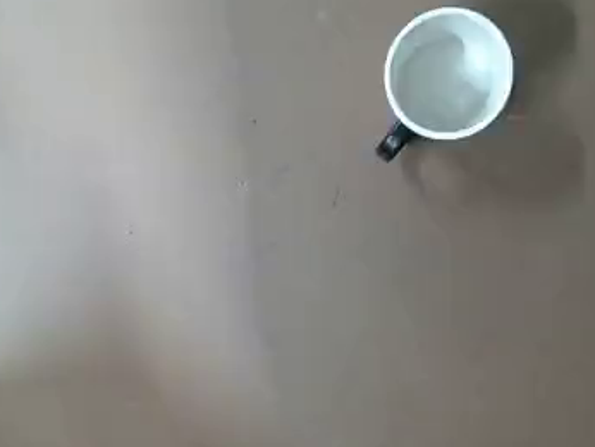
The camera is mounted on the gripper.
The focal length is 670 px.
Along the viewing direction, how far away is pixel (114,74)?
Pixel (114,74) sits about 24.2 in away.
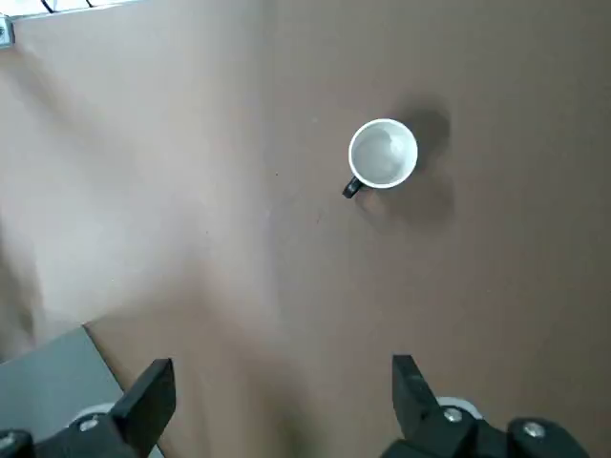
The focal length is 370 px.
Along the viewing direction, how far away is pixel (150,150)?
Pixel (150,150) sits about 24.5 in away.
